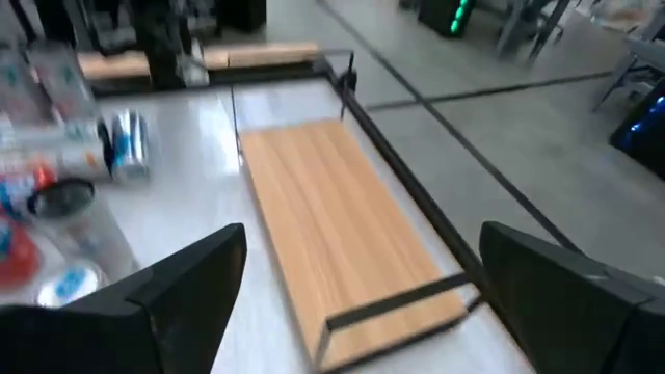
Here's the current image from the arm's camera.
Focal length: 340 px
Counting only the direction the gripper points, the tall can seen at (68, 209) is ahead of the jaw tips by 19 centimeters.
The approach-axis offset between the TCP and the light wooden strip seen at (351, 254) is 29 centimeters.
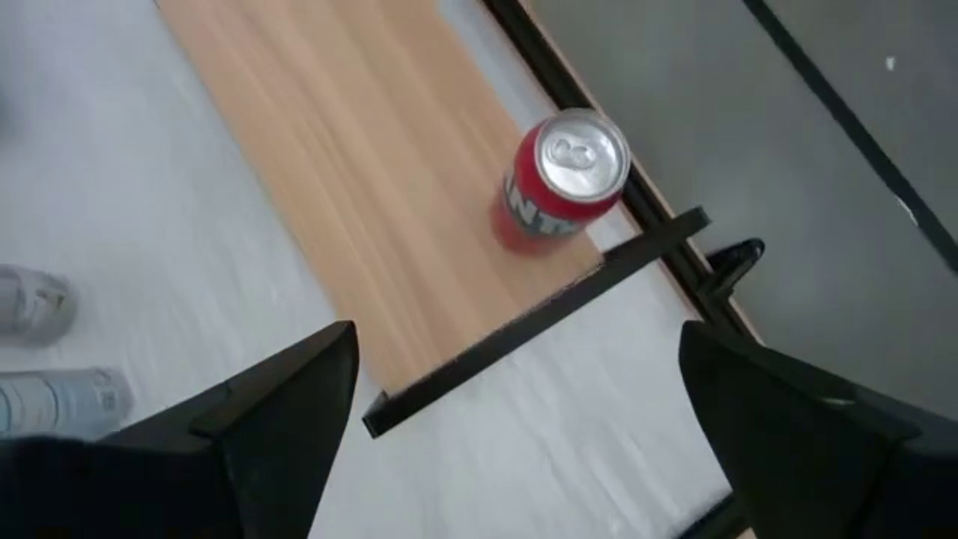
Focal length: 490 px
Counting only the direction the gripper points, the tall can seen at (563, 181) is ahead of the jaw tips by 17 centimeters.
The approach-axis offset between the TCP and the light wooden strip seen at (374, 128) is 31 centimeters.
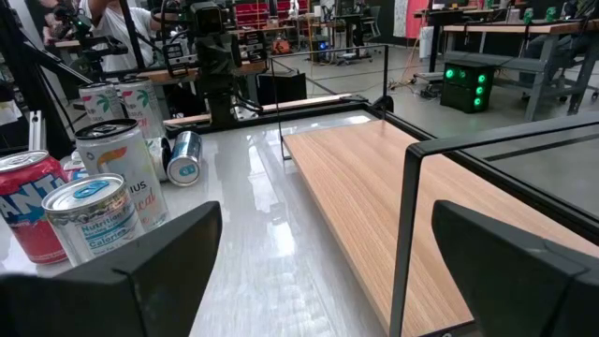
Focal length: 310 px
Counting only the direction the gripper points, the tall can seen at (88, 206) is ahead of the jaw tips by 9 centimeters.
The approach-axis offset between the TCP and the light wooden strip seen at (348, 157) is 32 centimeters.
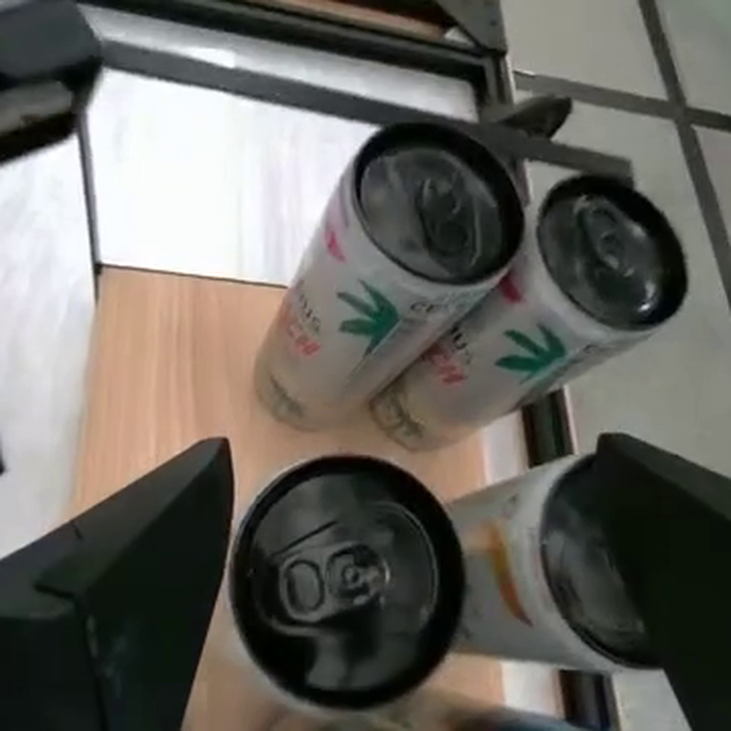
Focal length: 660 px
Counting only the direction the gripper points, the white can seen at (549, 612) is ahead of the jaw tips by 3 centimeters.
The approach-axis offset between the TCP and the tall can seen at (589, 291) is 9 centimeters.
